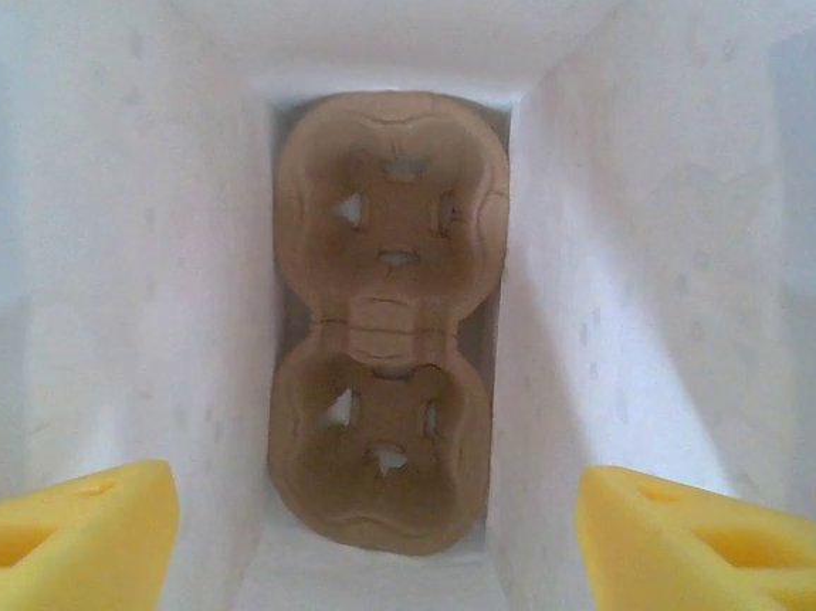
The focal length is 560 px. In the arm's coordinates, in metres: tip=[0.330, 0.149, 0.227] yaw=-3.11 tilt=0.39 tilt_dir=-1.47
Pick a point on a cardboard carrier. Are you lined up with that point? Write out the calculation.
Cardboard carrier: pixel (385, 328)
Spot straight below the gripper: (388, 339)
Offset right in the picture ~ -0.002 m
Offset up in the picture ~ 0.005 m
Picture right, in the arm's axes = (cos(yaw), sin(yaw)) = (cos(-3.11), sin(-3.11)) = (-1.000, -0.032)
Picture up, in the arm's axes = (-sin(yaw), cos(yaw)) = (0.032, -1.000)
Move = offset right * picture right + offset up * picture up = -0.002 * (-1.000, -0.032) + 0.005 * (0.032, -1.000) = (0.002, -0.005) m
Target = tip + move = (0.330, 0.149) + (0.002, -0.005) = (0.332, 0.144) m
Length of the move = sqrt(0.002**2 + (-0.005)**2) = 0.005 m
Lined up (within 0.02 m)? 0.005 < 0.02, so yes
